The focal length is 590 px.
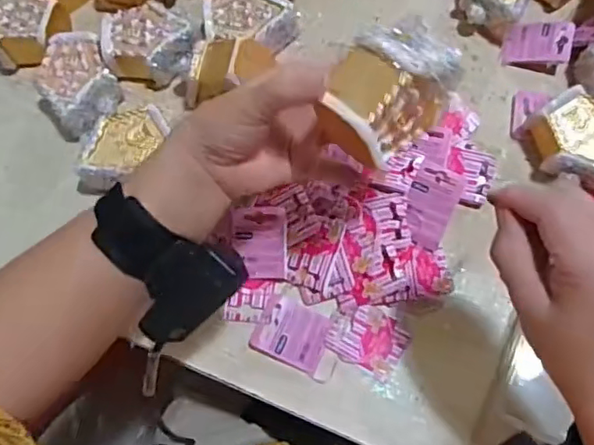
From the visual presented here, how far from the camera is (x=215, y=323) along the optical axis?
492 millimetres

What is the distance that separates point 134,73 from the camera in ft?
1.767

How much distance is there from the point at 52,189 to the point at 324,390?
0.304 metres

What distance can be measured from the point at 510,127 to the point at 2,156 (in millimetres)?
470

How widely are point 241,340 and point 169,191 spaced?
17.2 centimetres

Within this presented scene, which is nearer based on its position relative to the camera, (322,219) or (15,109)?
(322,219)

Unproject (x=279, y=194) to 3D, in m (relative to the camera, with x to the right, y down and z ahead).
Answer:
(-0.013, -0.025, 0.498)

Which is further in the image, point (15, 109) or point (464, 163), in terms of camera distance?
point (15, 109)

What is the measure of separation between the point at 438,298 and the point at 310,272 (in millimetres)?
108

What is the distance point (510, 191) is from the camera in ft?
1.023

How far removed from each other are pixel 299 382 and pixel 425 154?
21.8 cm

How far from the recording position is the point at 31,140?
556 millimetres

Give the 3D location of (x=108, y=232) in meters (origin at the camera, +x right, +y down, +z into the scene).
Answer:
(-0.114, 0.005, 0.365)

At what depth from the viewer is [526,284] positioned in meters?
0.301

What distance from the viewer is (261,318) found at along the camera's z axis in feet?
1.618

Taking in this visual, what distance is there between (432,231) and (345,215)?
74mm

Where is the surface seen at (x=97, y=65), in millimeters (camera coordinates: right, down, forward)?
(-175, -141, 521)

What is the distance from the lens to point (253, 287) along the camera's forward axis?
1.636ft

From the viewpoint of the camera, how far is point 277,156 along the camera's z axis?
0.385 m

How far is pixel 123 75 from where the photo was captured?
1.757ft
